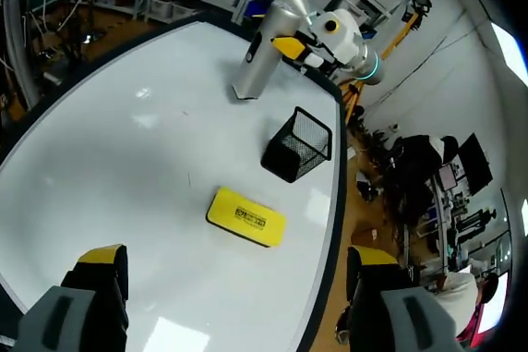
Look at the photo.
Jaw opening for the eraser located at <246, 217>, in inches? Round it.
2 inches
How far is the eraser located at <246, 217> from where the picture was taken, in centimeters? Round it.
25 centimeters
